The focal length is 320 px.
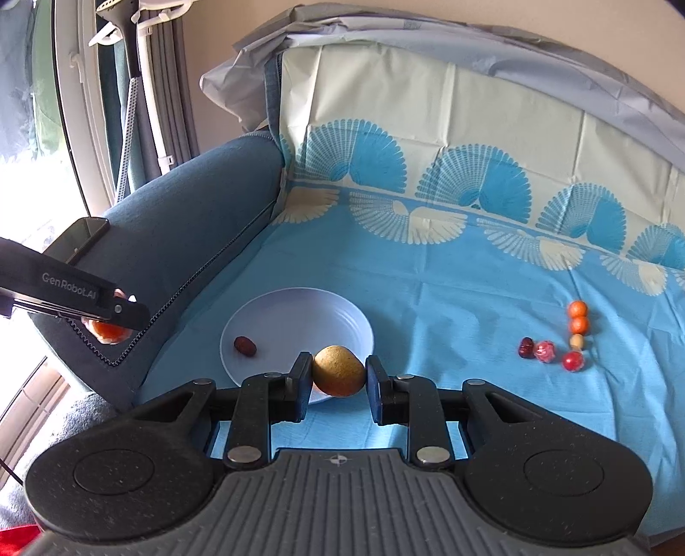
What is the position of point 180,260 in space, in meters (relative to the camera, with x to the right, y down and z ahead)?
(-0.239, -0.040, 0.441)

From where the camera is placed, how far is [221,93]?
66.1cm

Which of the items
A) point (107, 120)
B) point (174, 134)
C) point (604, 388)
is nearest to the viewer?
point (604, 388)

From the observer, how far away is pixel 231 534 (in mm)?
36

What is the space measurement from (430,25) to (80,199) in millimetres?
1205

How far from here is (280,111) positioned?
68.5cm

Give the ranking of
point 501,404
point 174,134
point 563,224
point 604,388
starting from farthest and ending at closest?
point 174,134 → point 563,224 → point 604,388 → point 501,404

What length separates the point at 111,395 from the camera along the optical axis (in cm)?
28.3

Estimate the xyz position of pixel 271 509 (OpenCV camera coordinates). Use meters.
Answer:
(-0.011, 0.037, 0.043)

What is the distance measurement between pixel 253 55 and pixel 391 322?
680 mm

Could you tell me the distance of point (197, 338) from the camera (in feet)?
1.326

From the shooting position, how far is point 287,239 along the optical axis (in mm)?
615

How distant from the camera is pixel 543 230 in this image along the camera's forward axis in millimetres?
632

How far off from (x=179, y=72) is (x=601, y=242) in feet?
4.433

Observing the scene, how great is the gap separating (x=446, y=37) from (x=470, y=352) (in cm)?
61.1

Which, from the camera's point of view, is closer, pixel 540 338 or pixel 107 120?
pixel 540 338

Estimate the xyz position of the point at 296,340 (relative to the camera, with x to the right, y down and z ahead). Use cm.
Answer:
(-5.8, 7.1, 41.9)

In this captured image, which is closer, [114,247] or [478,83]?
[114,247]

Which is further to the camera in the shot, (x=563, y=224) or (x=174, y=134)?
(x=174, y=134)

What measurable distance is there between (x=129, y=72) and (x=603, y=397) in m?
1.155

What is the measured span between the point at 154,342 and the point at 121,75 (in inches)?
31.07

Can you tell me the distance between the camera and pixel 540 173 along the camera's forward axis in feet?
1.895

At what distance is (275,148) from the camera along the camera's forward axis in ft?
2.270
